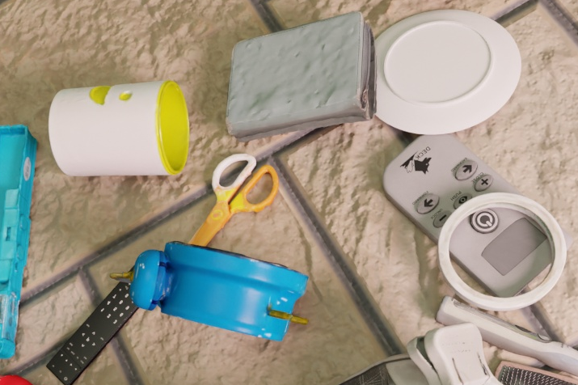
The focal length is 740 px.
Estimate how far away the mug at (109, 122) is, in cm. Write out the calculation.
Edges: (48, 128), (189, 128)
Actual size ≈ 12.8 cm
Size in pixels = 189 - 48 = 141 px
Distance = focal length * actual size / size in pixels = 740 * 12.8 / 141 = 67.2 cm
